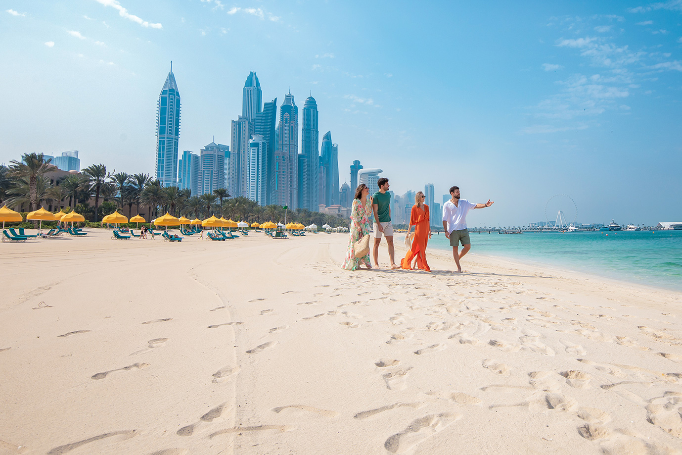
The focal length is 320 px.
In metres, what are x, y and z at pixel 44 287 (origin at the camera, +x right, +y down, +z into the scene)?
(-3.94, 0.79, 4.27)

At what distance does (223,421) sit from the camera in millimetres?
1409

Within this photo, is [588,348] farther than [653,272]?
No

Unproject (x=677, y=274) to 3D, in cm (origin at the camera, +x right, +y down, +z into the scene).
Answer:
(1074, 150, 1027)

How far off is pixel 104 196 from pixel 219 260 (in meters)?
52.0

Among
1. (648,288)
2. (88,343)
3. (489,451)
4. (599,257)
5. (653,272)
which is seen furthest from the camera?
(599,257)

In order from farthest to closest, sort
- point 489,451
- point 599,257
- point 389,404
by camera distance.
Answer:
1. point 599,257
2. point 389,404
3. point 489,451

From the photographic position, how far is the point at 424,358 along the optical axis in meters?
2.12

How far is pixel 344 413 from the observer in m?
1.48

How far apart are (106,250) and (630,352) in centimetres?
1475

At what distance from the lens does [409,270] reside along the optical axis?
700 cm

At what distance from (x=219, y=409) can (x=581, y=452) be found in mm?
1516

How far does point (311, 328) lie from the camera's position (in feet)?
8.98

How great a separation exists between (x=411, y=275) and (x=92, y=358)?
4.98m

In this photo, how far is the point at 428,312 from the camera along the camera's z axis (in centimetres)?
330

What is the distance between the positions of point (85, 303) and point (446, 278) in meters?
5.34

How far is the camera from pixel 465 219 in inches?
255

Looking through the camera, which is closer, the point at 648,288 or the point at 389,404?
the point at 389,404

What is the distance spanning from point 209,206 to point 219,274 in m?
50.0

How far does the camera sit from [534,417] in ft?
4.80

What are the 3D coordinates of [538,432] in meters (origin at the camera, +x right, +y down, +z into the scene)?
(0.83, 0.86, 1.36)

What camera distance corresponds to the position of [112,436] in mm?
1299

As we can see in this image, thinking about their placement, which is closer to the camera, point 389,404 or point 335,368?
point 389,404
